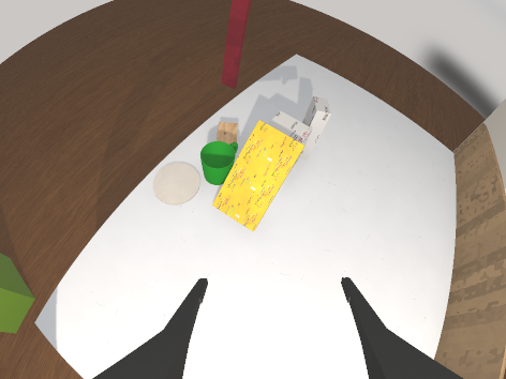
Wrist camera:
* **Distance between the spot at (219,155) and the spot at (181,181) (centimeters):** 9.8
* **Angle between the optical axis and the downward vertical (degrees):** 32
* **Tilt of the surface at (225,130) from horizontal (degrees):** 0
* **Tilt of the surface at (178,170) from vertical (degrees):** 90
